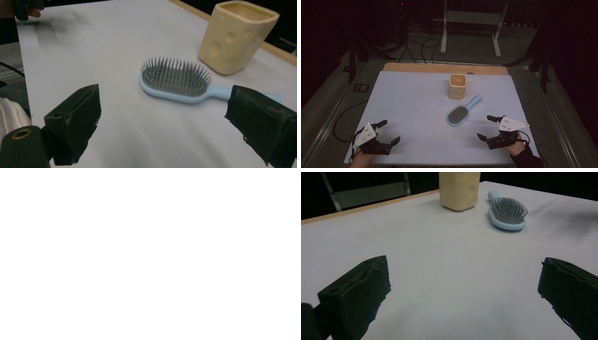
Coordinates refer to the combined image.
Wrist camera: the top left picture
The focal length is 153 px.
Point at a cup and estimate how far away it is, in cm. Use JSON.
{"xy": [237, 35], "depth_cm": 24.0}
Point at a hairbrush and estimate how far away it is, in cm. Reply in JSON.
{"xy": [177, 82], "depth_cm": 23.7}
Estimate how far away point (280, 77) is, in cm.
31.1
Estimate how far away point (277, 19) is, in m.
0.243
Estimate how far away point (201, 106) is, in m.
0.243
